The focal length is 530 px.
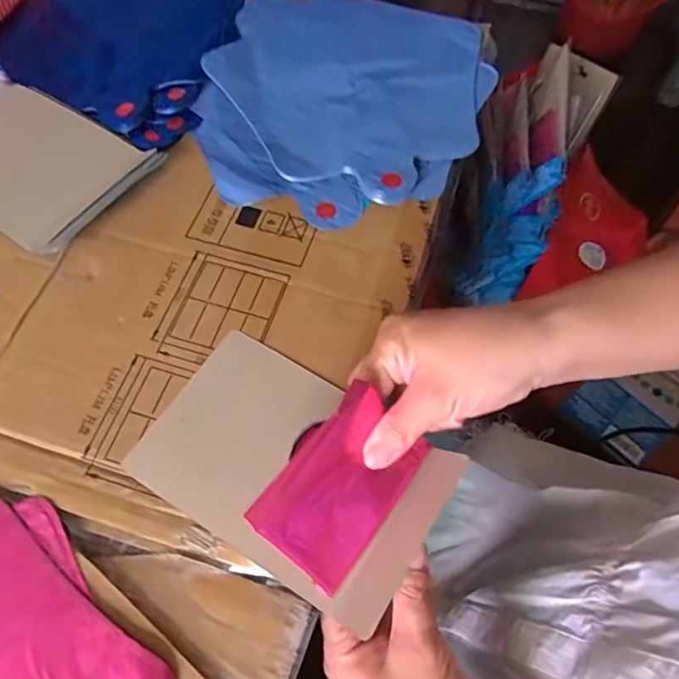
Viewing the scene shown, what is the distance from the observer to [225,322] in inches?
14.11

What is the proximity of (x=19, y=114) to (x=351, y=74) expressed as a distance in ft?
0.92

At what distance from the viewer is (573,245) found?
79.7 centimetres

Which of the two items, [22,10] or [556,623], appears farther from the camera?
[22,10]

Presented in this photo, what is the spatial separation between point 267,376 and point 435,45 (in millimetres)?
353

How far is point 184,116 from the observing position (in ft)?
1.48

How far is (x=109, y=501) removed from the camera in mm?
300

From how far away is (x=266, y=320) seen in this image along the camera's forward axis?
36.0 cm

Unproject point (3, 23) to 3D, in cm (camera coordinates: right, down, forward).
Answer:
(-32.8, -30.6, 53.5)

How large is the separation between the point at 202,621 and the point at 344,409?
13.7cm

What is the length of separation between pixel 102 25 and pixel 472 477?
0.55 metres

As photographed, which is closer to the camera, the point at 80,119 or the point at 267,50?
the point at 80,119

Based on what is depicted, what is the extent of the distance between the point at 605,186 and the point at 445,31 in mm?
387

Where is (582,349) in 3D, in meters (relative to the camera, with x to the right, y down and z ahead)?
(0.121, 0.006, 0.265)

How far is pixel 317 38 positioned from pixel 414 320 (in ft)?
1.17

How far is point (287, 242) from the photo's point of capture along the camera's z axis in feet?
1.29

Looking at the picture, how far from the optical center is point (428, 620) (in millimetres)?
267

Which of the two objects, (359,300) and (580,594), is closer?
(580,594)

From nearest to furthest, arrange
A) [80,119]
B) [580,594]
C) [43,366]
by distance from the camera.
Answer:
[580,594]
[43,366]
[80,119]

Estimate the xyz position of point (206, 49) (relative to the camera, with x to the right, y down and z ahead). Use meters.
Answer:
(-0.118, -0.254, 0.485)

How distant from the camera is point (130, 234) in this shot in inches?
15.53

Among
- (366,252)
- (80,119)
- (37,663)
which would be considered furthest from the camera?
(80,119)

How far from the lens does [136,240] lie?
0.39m
